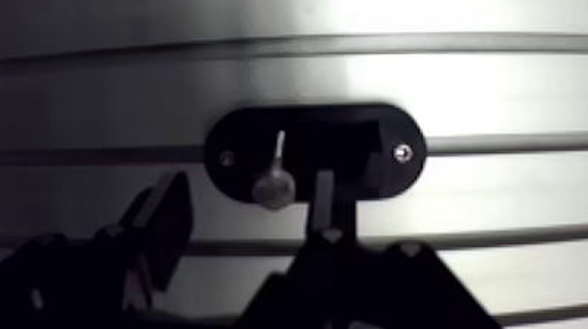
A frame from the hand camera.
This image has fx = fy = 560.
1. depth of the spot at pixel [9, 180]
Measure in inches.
11.3 inches
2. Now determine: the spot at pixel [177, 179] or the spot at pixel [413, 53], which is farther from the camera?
The spot at pixel [413, 53]
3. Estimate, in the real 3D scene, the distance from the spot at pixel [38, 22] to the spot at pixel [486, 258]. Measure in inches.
10.3 inches
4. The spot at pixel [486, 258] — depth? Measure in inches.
10.8 inches
